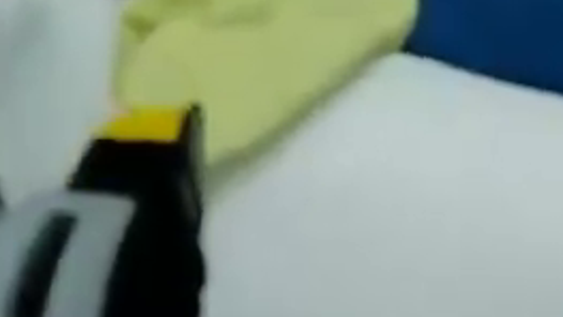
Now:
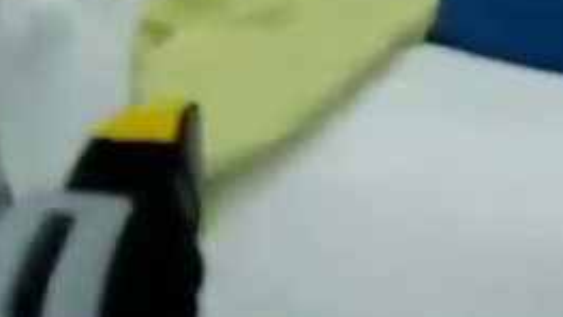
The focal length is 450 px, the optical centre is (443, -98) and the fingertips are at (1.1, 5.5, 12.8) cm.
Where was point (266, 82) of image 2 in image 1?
[246, 82]
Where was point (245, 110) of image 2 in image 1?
[228, 109]
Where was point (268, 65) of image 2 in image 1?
[249, 65]
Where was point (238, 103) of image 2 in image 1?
[222, 103]
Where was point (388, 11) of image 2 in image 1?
[369, 17]
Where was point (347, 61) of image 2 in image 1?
[326, 65]
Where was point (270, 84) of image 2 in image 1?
[250, 84]
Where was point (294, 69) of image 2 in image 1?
[274, 70]
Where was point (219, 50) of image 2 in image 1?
[203, 48]
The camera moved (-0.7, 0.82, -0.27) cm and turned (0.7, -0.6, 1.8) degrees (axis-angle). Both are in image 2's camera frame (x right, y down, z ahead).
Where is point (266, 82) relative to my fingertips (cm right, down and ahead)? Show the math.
Match in image 1: (246, 82)
Lens distortion: too large to triangulate
Estimated depth ≈ 24.6 cm
Right of the camera ≈ -10.9 cm
Down from the camera ≈ 11.0 cm
Offset = (right, down, depth) − fingertips = (-10.9, 11.0, 24.6) − (1.1, 5.5, 12.8) = (-12.0, 5.5, 11.8) cm
Would the fingertips close on that exact spot? no
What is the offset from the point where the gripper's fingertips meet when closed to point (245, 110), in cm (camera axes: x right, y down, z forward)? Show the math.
Match in image 1: (228, 109)
Lens distortion: too large to triangulate
Estimated depth ≈ 22.5 cm
Right of the camera ≈ -11.6 cm
Down from the camera ≈ 12.1 cm
Offset = (right, down, depth) − fingertips = (-11.6, 12.1, 22.5) − (1.1, 5.5, 12.8) = (-12.7, 6.6, 9.7) cm
Would the fingertips close on that exact spot? no
